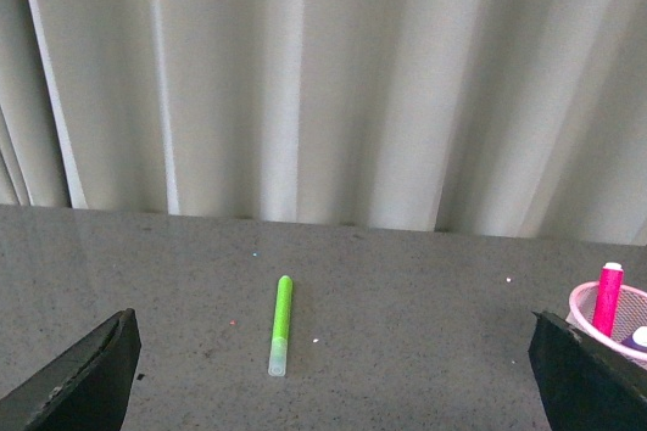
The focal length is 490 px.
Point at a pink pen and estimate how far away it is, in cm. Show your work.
Pixel: (609, 283)
Edge pixels: (600, 331), (614, 263)
Span in the image = sqrt((614 - 600)**2 + (331 - 263)**2) = 69 px
Real span ~ 5.8 cm
Depth = focal length * real span / span in the image = 490 * 5.8 / 69 = 41.2 cm
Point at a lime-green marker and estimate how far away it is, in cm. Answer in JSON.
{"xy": [277, 368], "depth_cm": 44.4}
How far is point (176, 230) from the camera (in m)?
0.657
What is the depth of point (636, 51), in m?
0.568
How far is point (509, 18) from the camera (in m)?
0.552
